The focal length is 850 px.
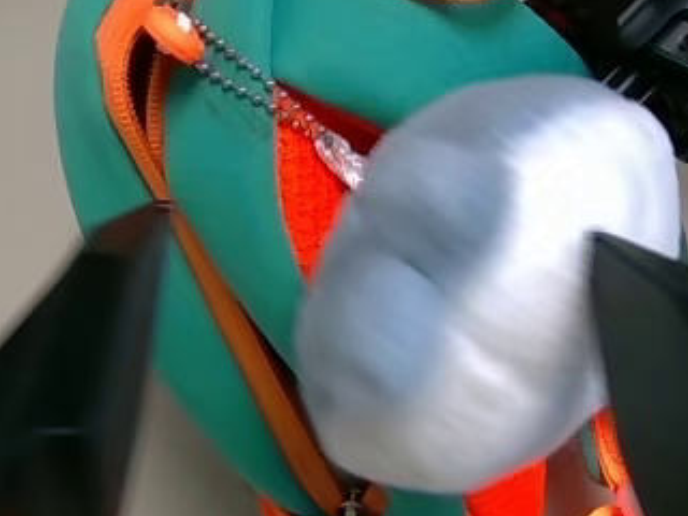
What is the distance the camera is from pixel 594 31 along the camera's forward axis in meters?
0.20

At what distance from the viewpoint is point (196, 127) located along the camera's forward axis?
0.543ft

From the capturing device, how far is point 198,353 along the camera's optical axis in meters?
0.20

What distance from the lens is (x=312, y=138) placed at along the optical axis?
0.16m

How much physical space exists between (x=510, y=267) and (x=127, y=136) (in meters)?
0.09

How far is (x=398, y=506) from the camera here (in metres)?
0.20

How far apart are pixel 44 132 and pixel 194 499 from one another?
0.26 m

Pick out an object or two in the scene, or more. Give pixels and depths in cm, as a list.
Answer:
- plush shark [493,274]: 12.2 cm
- backpack [136,48]: 17.2 cm

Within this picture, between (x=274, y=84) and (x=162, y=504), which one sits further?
(x=162, y=504)

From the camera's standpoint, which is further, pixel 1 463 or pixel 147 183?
pixel 147 183

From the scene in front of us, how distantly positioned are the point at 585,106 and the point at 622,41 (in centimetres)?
7.2

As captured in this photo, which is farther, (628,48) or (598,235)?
(628,48)

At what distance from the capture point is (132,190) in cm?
17.8

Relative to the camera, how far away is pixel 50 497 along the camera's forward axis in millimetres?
85

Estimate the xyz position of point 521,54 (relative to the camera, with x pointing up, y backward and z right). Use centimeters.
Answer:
(4.4, -18.1, 3.8)

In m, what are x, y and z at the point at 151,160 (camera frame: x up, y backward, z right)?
(0.020, -0.173, -0.040)

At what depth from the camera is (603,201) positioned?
0.415 ft
